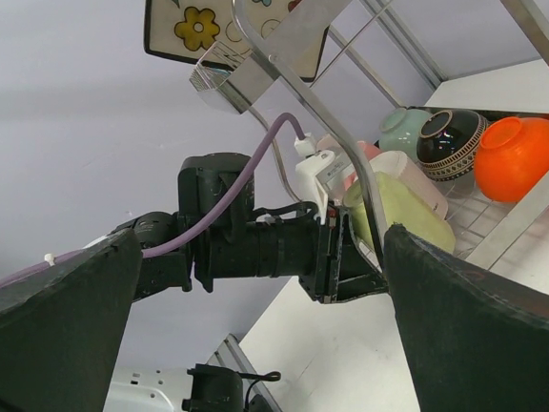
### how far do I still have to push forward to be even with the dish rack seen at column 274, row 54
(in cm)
19.8 centimetres

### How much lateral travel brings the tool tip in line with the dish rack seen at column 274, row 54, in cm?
0.8 centimetres to the right

